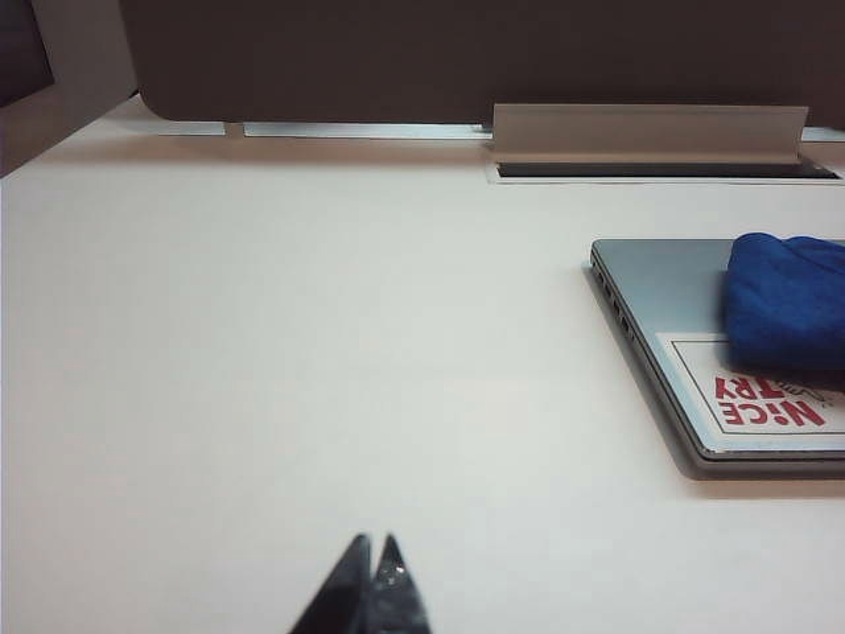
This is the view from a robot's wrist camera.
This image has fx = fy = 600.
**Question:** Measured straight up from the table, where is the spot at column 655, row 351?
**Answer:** The spot at column 655, row 351 is 2.0cm above the table.

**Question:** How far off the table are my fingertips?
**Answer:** The fingertips are 13.9cm off the table.

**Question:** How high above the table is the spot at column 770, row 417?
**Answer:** The spot at column 770, row 417 is 1.9cm above the table.

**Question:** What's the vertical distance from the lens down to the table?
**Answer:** The lens's height over the table is 22.2cm.

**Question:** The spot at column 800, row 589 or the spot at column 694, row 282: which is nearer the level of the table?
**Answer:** The one that's lower is the spot at column 800, row 589.

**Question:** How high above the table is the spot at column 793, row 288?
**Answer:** Relative to the table, the height of the spot at column 793, row 288 is 4.0cm.

